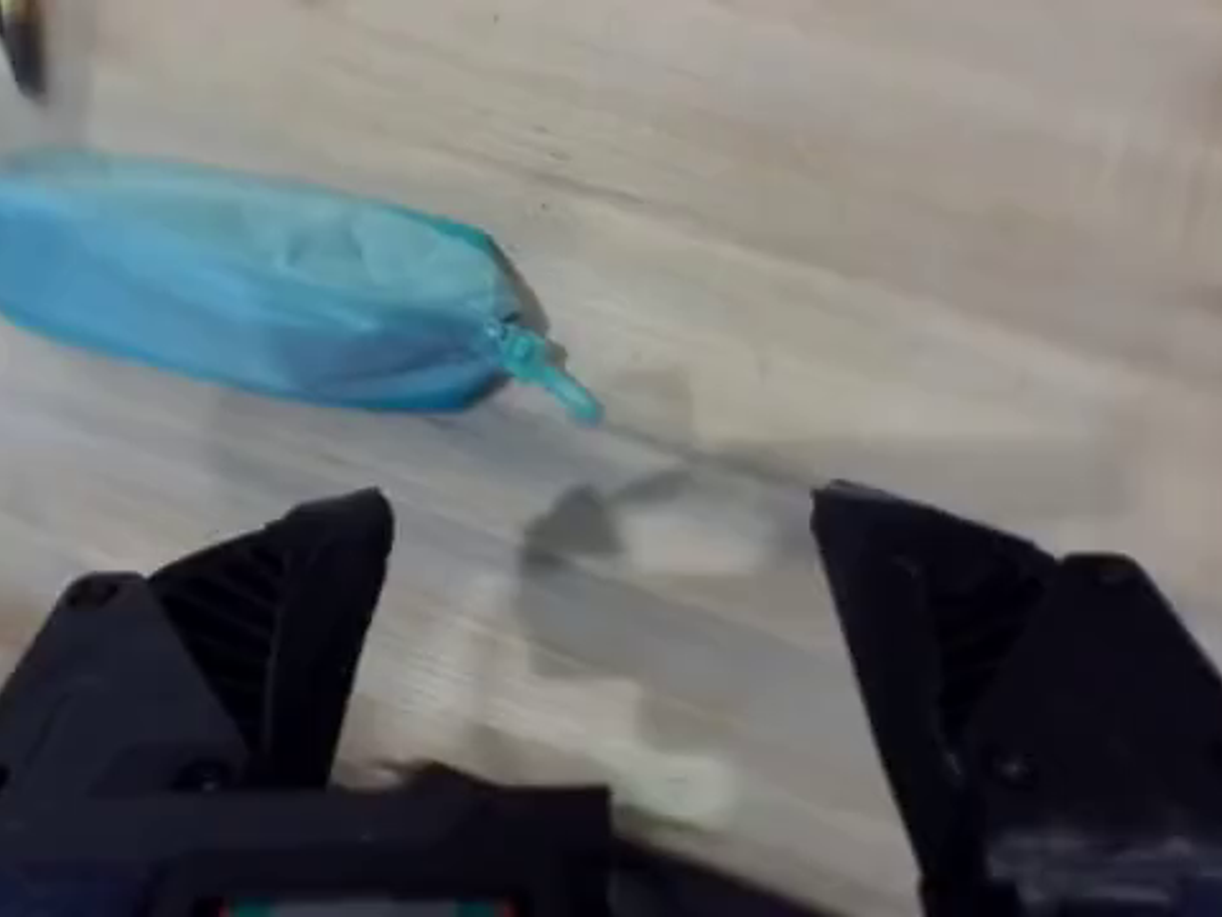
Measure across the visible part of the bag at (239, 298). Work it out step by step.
Real size: about 7.9 cm
Edges: (224, 383), (260, 180)
Apparent size = sqrt((260 - 224)^2 + (383 - 180)^2) = 206 px
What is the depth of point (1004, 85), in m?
0.368
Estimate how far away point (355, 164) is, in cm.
39.4
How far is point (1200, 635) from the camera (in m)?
0.367
